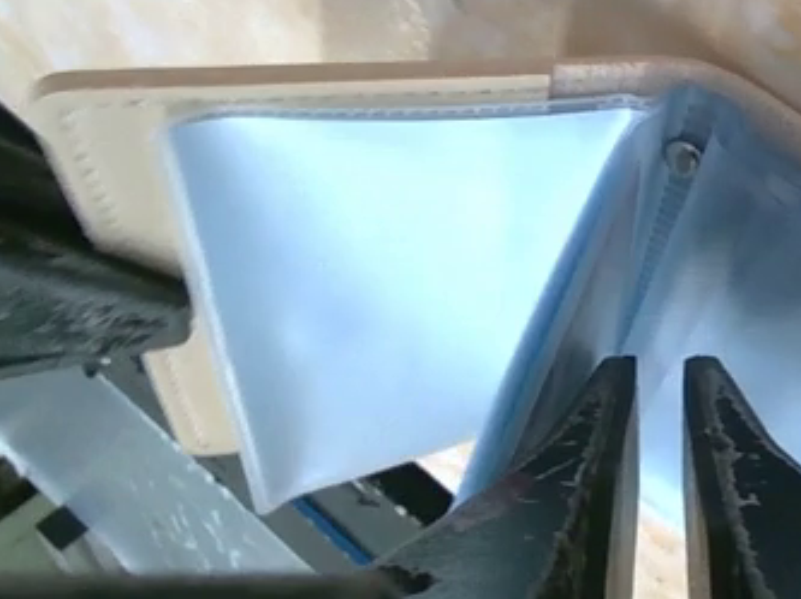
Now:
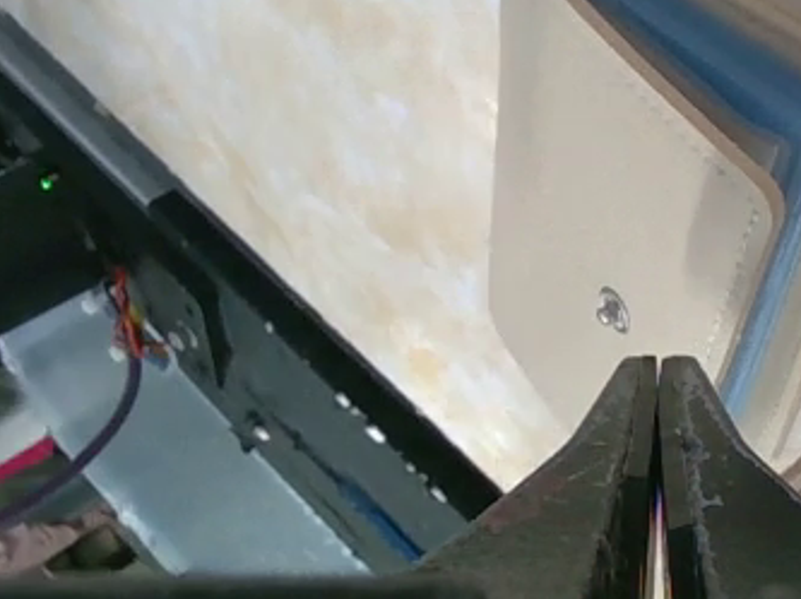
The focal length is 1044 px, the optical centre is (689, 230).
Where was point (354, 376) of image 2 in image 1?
hidden
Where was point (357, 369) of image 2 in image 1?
hidden
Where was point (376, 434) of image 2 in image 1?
hidden
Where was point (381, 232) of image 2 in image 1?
hidden
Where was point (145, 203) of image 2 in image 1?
out of view
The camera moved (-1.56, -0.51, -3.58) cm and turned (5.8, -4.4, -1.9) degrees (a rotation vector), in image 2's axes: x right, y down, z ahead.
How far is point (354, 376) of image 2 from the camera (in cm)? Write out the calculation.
In image 1: hidden, so can't triangulate
Depth ≈ 38.5 cm
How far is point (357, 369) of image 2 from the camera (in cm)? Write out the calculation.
In image 1: hidden, so can't triangulate
Depth ≈ 38.4 cm
